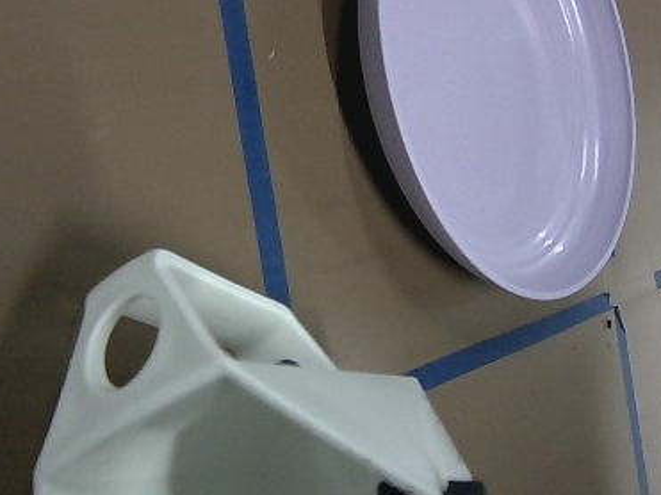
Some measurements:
The distance from the camera to point x=214, y=150 comes out to 250 mm.
Of point x=583, y=360 and point x=134, y=48, nearest the camera position is point x=134, y=48.
Judging by eye, point x=360, y=116 is 299 mm from the camera.
Looking through the camera, point x=652, y=298 is about 472 mm away.
